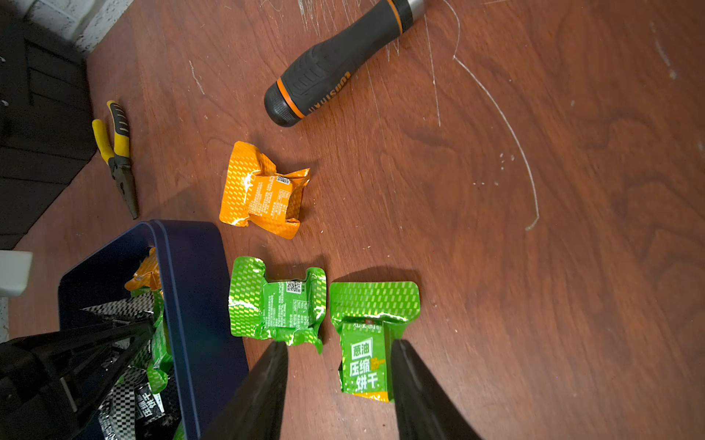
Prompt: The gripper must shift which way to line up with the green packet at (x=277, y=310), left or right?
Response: left

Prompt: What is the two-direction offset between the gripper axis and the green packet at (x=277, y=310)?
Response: 5.2 cm left / 5.7 cm down

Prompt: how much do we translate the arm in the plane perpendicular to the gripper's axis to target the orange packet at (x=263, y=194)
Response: 6.8 cm left / 1.3 cm up

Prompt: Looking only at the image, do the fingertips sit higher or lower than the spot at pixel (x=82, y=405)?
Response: higher

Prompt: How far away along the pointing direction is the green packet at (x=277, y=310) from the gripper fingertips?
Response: 7.7 cm

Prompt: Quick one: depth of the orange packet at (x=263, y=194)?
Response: 20.3 cm

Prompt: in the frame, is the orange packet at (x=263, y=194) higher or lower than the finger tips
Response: higher

